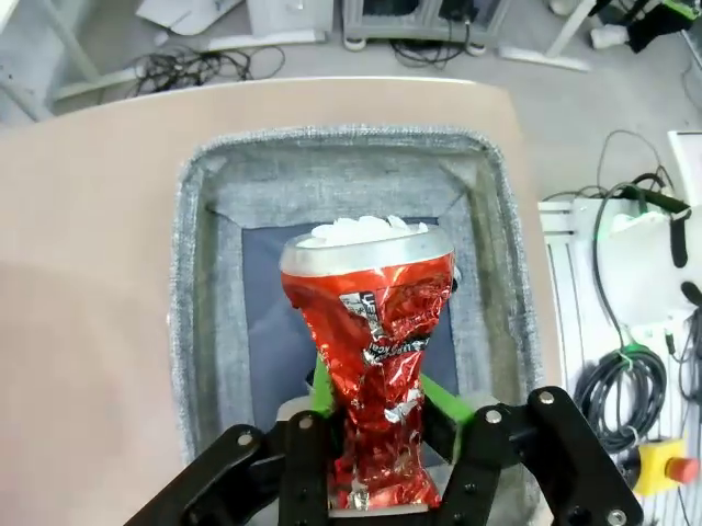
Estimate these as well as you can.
The surface at (552, 145) — depth? ~133.5 centimeters
Find the real distance, not the image one, between the basket at pixel (210, 274) and the crushed red can at pixel (374, 351). ~20.9 centimeters
Is the basket at pixel (210, 274) more in the foreground than the crushed red can at pixel (374, 351)? Yes or no? No
Is the surface at (68, 398) nearer to the camera than the surface at (588, 118), or the other way round? The surface at (68, 398)
What's farther from the viewpoint: the surface at (527, 378) or the surface at (116, 443)? The surface at (116, 443)
How far is the surface at (448, 113) from where the picture was taken? ~35.9 centimeters
